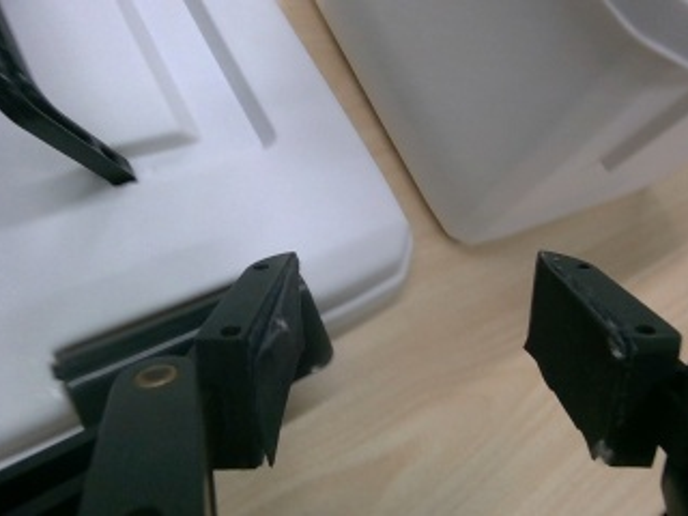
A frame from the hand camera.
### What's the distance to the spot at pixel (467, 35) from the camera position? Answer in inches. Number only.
6.3

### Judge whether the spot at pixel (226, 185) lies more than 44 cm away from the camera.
No

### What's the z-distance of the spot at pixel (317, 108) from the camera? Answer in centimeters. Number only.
21.5

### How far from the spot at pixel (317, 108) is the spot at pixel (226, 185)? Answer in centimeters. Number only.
5.9

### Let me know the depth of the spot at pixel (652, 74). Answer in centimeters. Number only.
11.8

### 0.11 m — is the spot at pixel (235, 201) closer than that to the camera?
No

